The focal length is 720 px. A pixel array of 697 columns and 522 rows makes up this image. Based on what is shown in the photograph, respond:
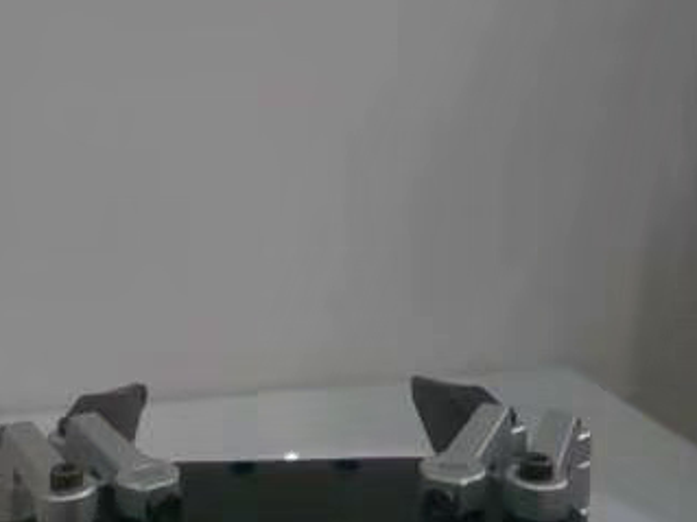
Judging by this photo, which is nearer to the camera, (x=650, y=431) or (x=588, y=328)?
(x=650, y=431)

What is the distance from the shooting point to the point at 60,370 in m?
0.539

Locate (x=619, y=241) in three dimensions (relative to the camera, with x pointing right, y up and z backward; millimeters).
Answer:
(227, 17, -640)

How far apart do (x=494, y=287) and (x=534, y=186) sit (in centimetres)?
8.8

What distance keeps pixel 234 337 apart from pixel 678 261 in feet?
1.276

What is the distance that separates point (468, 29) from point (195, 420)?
0.365 meters

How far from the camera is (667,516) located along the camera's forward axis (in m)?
0.410

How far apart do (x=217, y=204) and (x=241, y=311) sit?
0.286ft

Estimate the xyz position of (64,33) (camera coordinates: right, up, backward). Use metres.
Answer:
(-0.204, 0.164, -0.493)

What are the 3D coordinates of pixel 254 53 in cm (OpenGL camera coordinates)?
(-7.1, 15.6, -53.1)

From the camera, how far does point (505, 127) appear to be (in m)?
0.595

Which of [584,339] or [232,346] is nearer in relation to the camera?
[232,346]

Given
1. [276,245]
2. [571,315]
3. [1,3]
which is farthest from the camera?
[571,315]

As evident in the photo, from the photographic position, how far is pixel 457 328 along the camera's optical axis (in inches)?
24.25

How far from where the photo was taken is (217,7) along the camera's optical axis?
0.517 metres

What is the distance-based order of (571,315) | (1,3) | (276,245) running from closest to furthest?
(1,3) → (276,245) → (571,315)

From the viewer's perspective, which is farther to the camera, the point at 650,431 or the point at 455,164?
the point at 455,164

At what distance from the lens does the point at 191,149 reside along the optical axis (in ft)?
1.750

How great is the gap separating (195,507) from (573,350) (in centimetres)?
54.9

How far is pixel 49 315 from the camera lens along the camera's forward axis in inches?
20.84

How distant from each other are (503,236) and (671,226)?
0.154m

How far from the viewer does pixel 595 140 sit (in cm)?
61.7

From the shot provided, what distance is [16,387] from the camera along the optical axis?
1.748 ft
